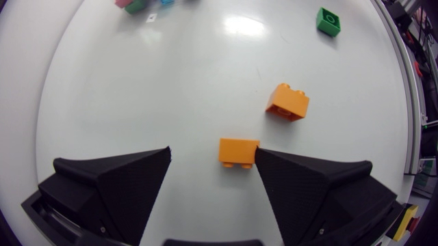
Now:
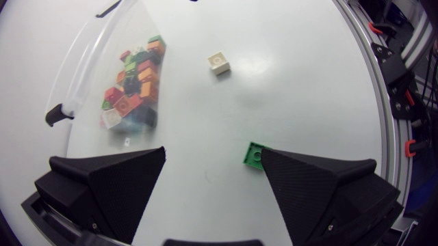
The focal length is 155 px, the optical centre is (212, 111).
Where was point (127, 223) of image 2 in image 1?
on the gripper
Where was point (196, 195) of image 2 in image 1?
[275, 58]
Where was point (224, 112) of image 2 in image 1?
out of view
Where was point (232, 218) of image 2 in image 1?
[321, 87]
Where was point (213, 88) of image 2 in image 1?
out of view
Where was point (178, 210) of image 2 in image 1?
[248, 82]
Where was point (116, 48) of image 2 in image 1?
out of view
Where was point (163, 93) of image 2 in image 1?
out of view
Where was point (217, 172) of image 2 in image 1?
[293, 33]
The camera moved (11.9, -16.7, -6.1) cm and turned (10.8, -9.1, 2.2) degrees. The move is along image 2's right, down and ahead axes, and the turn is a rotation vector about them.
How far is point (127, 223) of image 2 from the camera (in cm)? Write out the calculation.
Same point in image 1: it moves with the camera, so can't triangulate
Estimated depth ≈ 5.2 cm
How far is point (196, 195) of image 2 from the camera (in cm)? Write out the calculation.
Same point in image 1: (275, 58)
Lens distortion: too large to triangulate
Estimated depth ≈ 21.7 cm
